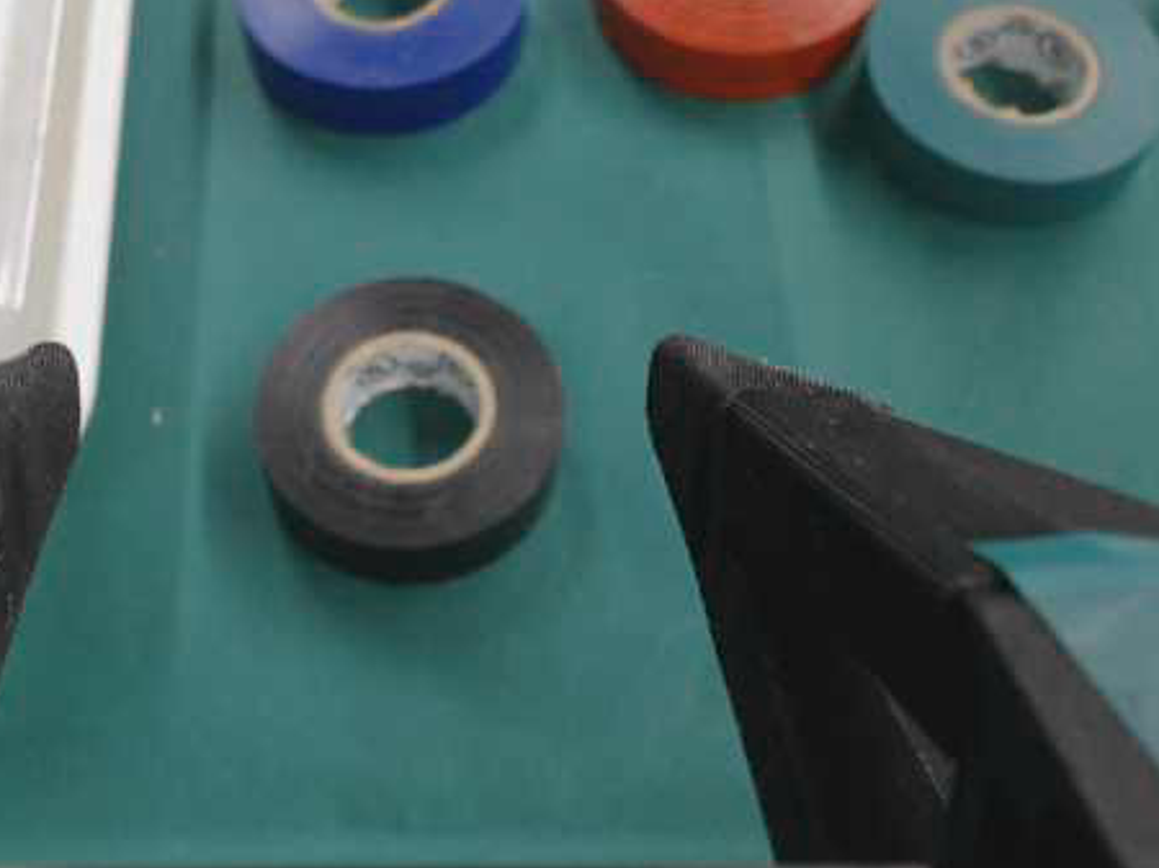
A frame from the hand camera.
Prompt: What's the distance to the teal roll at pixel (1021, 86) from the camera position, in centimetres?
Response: 41.1

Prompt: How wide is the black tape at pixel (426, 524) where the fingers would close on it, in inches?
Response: 2.6

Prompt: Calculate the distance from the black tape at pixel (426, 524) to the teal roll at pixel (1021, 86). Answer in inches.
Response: 7.8

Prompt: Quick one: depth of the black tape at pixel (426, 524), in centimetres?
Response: 33.6

